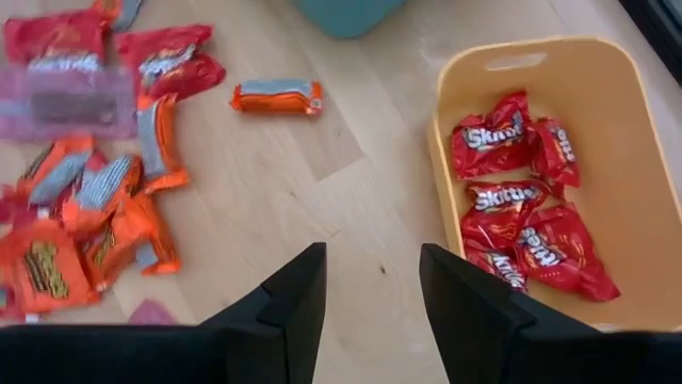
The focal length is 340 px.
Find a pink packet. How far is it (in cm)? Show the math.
Position in the image: (58, 105)
Opposite edges: (68, 72), (68, 134)
Size in the image = 134 - 72 = 62 px
True size ≈ 5.5 cm
Depth = focal length * true size / size in the image = 340 * 5.5 / 62 = 30.2 cm
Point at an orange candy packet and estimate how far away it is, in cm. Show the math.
Position in the image: (41, 260)
Opposite edges: (26, 226), (61, 307)
Size in the image = sqrt((61 - 26)^2 + (307 - 226)^2) = 88 px
True size ≈ 6.6 cm
Depth = focal length * true size / size in the image = 340 * 6.6 / 88 = 25.5 cm
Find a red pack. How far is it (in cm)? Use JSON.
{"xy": [559, 261], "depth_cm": 26.5}
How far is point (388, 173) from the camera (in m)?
0.30
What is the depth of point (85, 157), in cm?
27.7
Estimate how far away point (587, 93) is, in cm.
26.7
